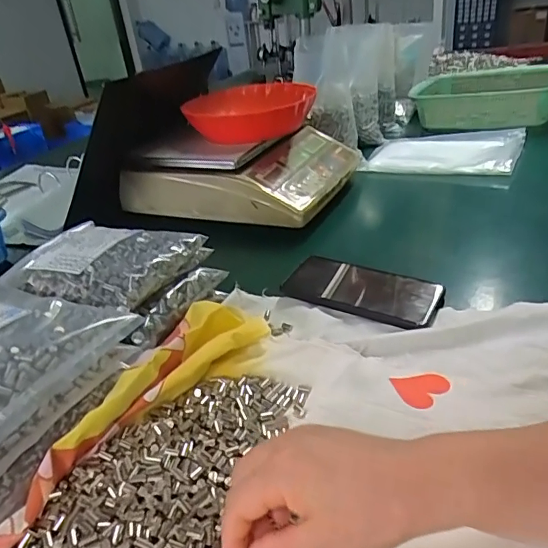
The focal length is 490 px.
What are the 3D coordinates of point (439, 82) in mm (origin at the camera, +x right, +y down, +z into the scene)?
(347, -401, 1027)

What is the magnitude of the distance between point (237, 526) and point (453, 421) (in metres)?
0.194

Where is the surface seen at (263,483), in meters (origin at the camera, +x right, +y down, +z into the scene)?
(-0.005, 0.110, 0.259)

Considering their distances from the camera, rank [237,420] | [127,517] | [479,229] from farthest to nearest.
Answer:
[479,229], [237,420], [127,517]

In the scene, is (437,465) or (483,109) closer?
(437,465)

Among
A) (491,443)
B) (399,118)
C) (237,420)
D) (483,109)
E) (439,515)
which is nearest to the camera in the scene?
(439,515)

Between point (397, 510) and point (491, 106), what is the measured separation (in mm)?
909

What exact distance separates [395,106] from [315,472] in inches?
39.20

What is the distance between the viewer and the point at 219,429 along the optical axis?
380mm

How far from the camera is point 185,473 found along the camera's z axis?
0.342 metres

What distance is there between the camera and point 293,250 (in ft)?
2.358

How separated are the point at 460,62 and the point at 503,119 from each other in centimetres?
52.8

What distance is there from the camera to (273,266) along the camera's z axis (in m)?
0.752

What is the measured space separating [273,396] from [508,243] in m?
0.365

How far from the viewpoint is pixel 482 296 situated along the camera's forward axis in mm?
499

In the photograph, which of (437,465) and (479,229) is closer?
(437,465)

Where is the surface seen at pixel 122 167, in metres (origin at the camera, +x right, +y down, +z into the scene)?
(-0.233, -0.164, 0.753)

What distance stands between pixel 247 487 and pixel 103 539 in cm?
11.0

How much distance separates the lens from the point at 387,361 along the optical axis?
43.6cm

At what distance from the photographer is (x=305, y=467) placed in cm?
25.7

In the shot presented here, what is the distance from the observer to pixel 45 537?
1.016ft

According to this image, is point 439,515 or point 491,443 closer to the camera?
point 439,515

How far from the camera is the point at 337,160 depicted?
802 mm
